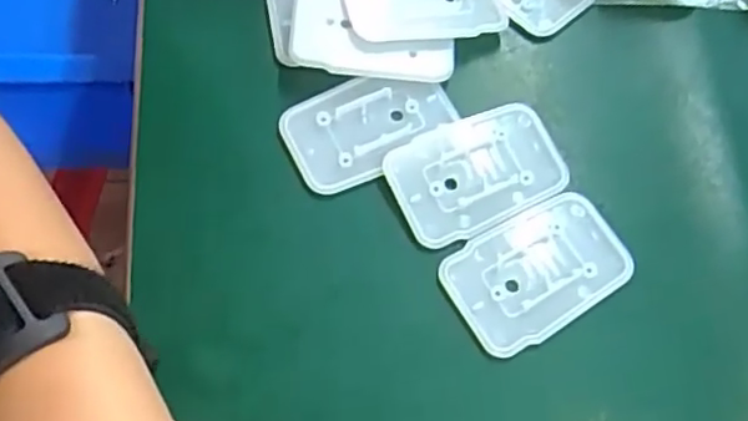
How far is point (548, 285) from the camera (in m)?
0.28
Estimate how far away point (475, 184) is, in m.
0.30
